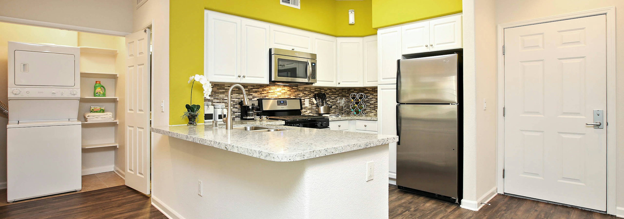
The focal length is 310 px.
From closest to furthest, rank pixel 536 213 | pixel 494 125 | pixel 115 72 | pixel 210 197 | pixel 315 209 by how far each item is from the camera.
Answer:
pixel 315 209
pixel 210 197
pixel 536 213
pixel 494 125
pixel 115 72

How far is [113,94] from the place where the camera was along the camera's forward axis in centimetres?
466

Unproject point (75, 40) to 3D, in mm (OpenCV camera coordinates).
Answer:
(-3326, -965, 4371)

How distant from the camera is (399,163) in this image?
3.56m

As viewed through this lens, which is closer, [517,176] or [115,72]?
[517,176]

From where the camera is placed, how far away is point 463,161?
10.1 ft

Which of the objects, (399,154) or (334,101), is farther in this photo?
(334,101)

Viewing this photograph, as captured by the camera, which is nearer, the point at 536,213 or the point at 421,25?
the point at 536,213

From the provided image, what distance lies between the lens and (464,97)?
303 cm

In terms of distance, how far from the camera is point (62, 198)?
3.39 meters

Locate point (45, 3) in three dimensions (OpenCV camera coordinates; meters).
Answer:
(-2.67, -1.06, 3.11)

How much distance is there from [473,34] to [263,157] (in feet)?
8.23

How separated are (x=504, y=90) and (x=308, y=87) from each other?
253 centimetres

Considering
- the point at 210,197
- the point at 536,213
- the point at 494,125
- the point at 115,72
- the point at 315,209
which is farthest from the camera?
the point at 115,72

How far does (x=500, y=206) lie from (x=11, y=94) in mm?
5199

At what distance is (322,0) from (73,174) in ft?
12.4

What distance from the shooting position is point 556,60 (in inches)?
121

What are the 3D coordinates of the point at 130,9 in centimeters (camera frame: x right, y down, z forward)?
(-217, -121, 372)

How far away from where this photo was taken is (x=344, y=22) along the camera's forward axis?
455cm

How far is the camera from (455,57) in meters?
3.05

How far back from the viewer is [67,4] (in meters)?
3.24

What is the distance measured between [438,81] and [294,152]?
7.72ft

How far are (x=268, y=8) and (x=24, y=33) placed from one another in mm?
3123
